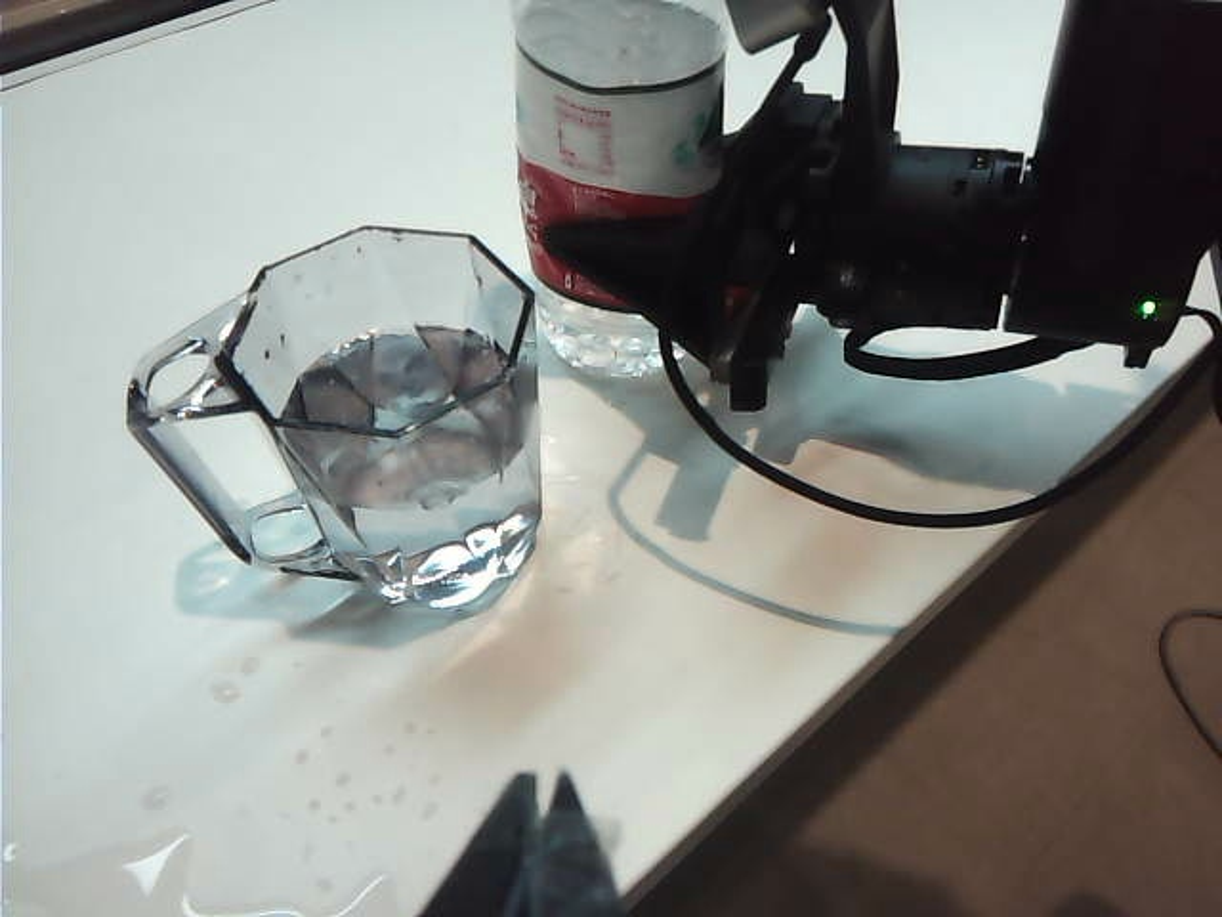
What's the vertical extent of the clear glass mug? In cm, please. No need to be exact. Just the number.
10
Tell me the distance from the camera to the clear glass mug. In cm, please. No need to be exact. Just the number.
27
